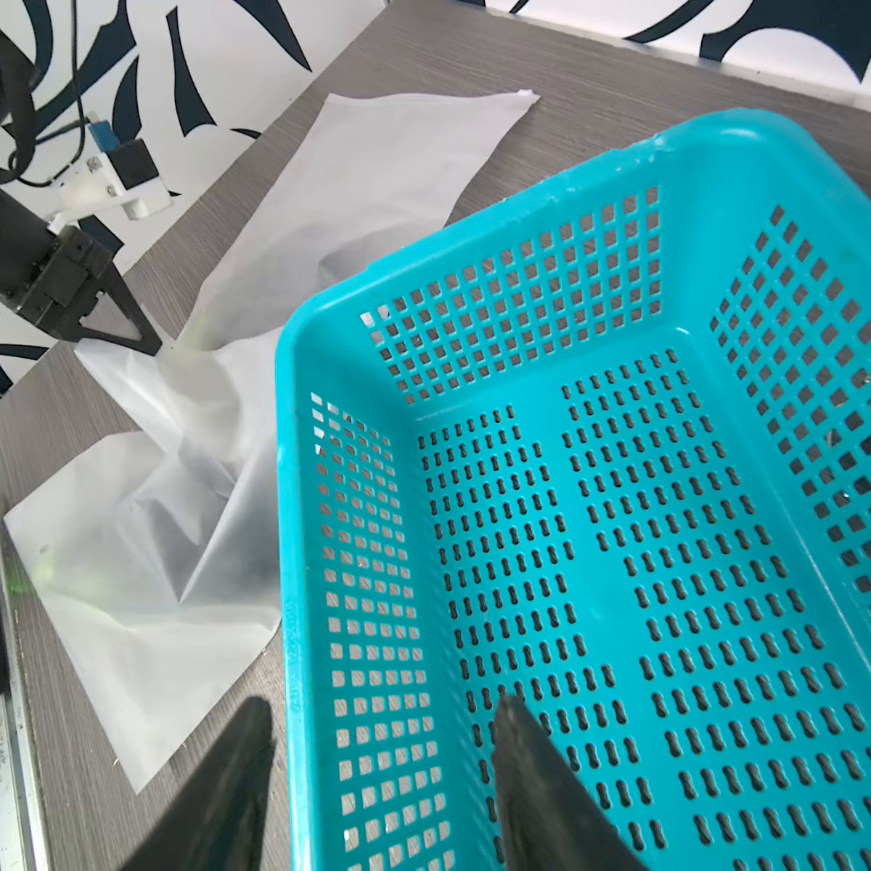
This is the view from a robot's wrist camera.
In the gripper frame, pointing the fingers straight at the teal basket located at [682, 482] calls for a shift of 15.6 cm to the right and 5.0 cm down.
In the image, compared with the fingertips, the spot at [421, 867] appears lower.
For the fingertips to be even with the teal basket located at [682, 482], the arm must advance 16.6 cm.
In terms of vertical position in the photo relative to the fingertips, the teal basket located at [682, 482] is further up.
